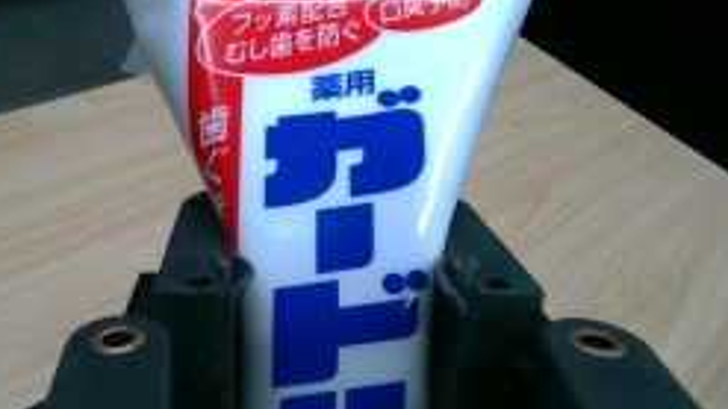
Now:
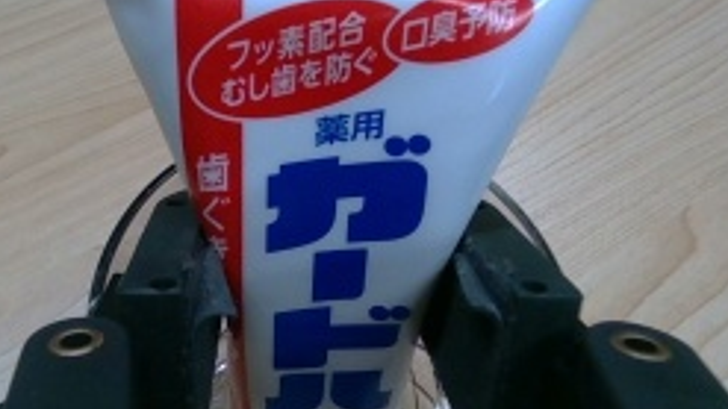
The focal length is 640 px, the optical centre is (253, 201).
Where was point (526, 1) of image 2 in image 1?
moved
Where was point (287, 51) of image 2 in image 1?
moved
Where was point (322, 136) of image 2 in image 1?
moved
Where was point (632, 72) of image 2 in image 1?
hidden
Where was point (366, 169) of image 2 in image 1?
moved
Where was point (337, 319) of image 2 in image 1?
moved
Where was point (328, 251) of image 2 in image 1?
moved
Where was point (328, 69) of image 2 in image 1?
moved
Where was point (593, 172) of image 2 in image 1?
hidden
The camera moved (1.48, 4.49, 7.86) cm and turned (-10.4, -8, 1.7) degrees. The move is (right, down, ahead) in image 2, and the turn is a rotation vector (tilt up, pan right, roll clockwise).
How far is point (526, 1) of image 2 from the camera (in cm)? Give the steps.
In image 1: it moved, so can't triangulate
Depth by eye ≈ 6.4 cm
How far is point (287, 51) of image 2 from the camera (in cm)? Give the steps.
In image 1: it moved, so can't triangulate
Depth by eye ≈ 6.7 cm
